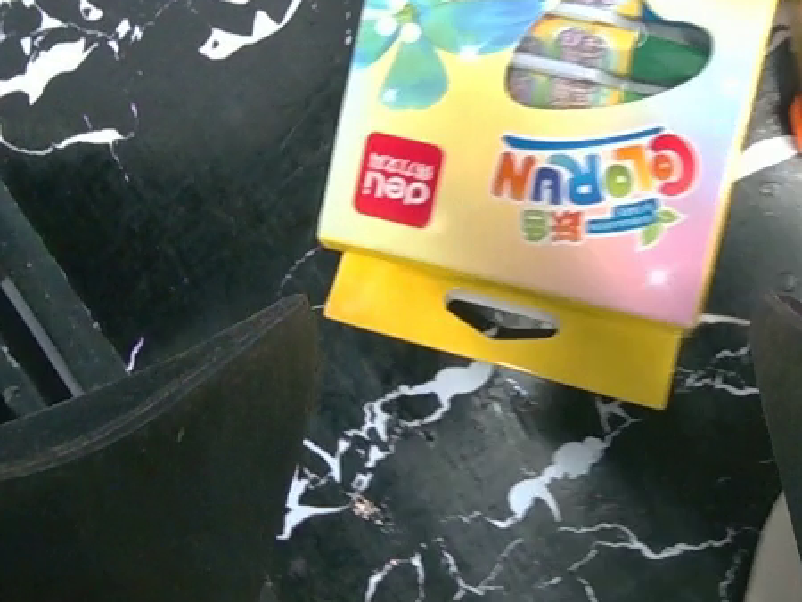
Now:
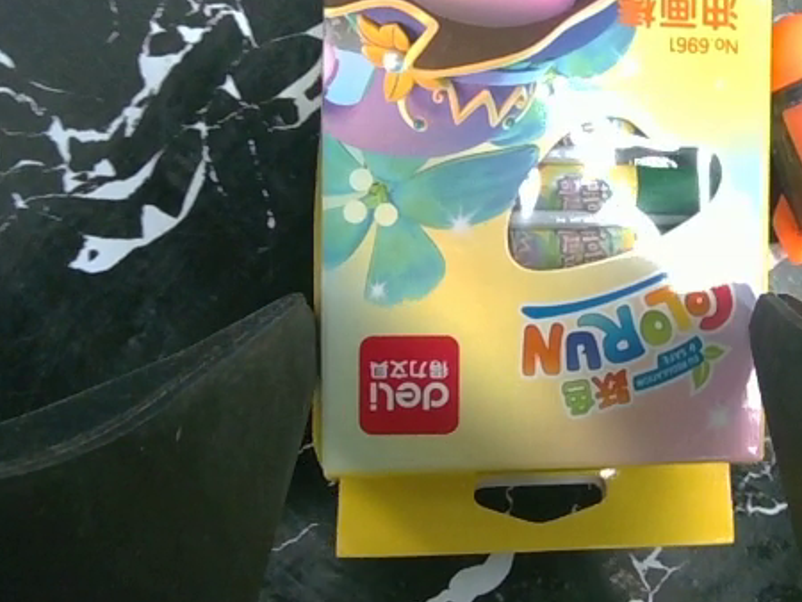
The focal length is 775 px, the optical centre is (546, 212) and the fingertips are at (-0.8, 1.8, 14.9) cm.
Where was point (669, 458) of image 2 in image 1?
[607, 304]
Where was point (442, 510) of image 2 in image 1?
[415, 296]
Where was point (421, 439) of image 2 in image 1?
[399, 227]
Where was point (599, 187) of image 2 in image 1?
[597, 45]
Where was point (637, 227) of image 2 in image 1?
[624, 87]
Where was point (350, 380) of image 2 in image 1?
[353, 164]
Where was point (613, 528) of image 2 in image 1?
[566, 366]
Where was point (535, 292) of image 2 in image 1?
[518, 125]
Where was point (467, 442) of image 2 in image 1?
[435, 240]
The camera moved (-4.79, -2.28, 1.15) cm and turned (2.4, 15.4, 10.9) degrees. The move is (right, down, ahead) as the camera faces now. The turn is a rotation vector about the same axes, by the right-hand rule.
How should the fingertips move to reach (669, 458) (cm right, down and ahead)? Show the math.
Match in image 1: (607, 304)
Lens distortion: small
Without the rotation = (607, 304) rotated by (-2.4, -15.4, -10.9) degrees = (418, 345)
Shift in x = 418 - 669 = -251 px
Pixels from centre = 418 - 546 = -128 px
Depth = (focal length * move right - pixels from centre * move ahead) / shift = (775 * (-4.79) - (-128) * 1.15) / (-251) = (-3712.25 - (-147.2)) / (-251) = -3565.05 / (-251) = 14.2 cm
Right of the camera = (x - centre x) * depth / focal length = (669 - 546) * 14.2 / 775 = 2.3 cm
Down from the camera = (y - centre y) * depth / focal length = (458 - 212) * 14.2 / 775 = 4.5 cm
From the fingertips = (right, down, depth) - fingertips = (2.3, 4.5, 14.2) - (-0.8, 1.8, 14.9) = (3.1, 2.7, -0.7) cm
Would closing now pinch that exact spot? maybe
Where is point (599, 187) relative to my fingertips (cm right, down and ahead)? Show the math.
Match in image 1: (597, 45)
Lens distortion: small
Without the rotation = (597, 45) rotated by (-2.4, -15.4, -10.9) degrees = (358, 88)
Shift in x = 358 - 599 = -241 px
Pixels from centre = 358 - 546 = -188 px
Depth = (focal length * move right - pixels from centre * move ahead) / shift = (775 * (-4.79) - (-188) * 1.15) / (-241) = (-3712.25 - (-216.2)) / (-241) = -3496.05 / (-241) = 14.5 cm
Right of the camera = (x - centre x) * depth / focal length = (599 - 546) * 14.5 / 775 = 1.0 cm
Down from the camera = (y - centre y) * depth / focal length = (187 - 212) * 14.5 / 775 = -0.5 cm
From the fingertips = (right, down, depth) - fingertips = (1.0, -0.5, 14.5) - (-0.8, 1.8, 14.9) = (1.8, -2.3, -0.4) cm
Would closing now pinch that exact spot? maybe
